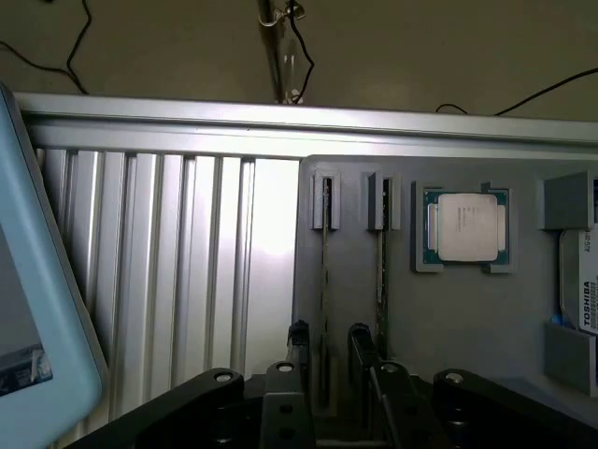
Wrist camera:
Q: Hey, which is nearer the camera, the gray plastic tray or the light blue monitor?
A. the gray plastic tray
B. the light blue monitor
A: B
